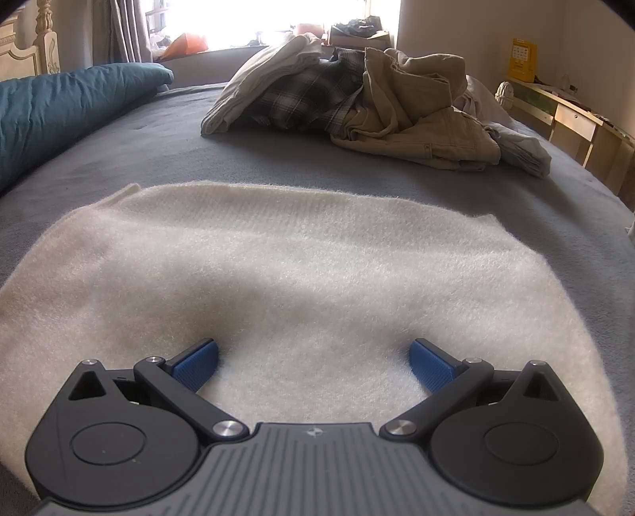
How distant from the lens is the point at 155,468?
41 mm

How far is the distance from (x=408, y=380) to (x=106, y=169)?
19.12 inches

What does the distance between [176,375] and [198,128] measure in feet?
1.655

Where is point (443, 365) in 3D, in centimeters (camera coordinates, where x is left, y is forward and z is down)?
(-4.6, 9.7, 3.4)

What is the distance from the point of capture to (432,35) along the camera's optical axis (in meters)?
1.200

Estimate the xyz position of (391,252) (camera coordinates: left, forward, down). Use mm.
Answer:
(-53, 201, -14)

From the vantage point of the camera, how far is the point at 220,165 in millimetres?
331

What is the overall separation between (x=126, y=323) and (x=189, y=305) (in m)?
0.040

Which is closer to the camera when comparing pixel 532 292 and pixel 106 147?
pixel 532 292

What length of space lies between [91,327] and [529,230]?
1.305 ft

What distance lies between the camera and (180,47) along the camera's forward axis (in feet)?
4.086

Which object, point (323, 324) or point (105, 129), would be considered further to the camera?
point (105, 129)

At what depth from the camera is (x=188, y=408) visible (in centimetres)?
6.2

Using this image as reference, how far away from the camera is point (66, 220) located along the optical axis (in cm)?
20.1

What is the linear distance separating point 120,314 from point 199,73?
1753 millimetres

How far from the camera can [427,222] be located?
0.225 metres

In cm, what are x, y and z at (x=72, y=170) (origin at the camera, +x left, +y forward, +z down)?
(43.9, 37.1, -18.3)

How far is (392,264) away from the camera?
0.625 ft

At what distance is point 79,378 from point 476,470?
103 mm

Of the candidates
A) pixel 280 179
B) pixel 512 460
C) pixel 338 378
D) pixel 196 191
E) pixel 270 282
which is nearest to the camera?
pixel 512 460

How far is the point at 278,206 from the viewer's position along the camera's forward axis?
0.765ft

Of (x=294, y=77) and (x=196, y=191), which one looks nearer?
(x=196, y=191)

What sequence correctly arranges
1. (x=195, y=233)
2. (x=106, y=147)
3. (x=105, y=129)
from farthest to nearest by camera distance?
(x=105, y=129), (x=106, y=147), (x=195, y=233)
